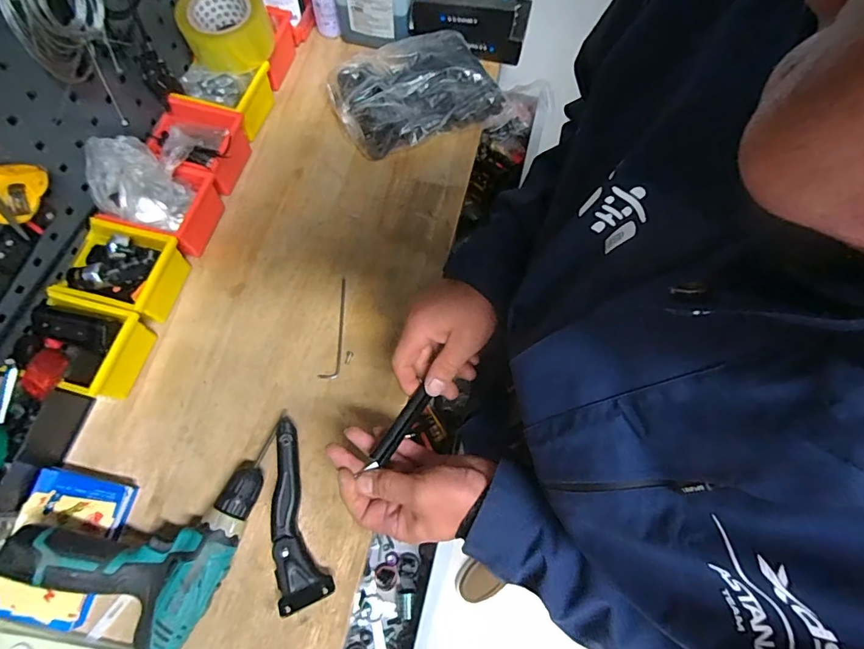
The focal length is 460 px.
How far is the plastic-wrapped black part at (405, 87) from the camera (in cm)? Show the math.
Opposite edges: (338, 118), (483, 66)
Physical size ≈ 24.2 cm
Size in pixels = √((483 − 338)² + (118 − 66)²) = 154 px
Depth = focal length × physical size ÷ size in pixels = 460 × 24.2 ÷ 154 = 72.3 cm
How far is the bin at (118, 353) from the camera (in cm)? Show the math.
Opposite edges: (46, 302), (155, 342)
Physical size ≈ 14.2 cm
Size in pixels = √((155 − 46)² + (342 − 302)²) = 116 px
Depth = focal length × physical size ÷ size in pixels = 460 × 14.2 ÷ 116 = 56.3 cm
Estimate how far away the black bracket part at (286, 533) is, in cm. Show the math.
Opposite edges: (284, 413), (306, 608)
Physical size ≈ 22.2 cm
Size in pixels = √((306 − 284)² + (608 − 413)²) = 196 px
Depth = focal length × physical size ÷ size in pixels = 460 × 22.2 ÷ 196 = 52.1 cm
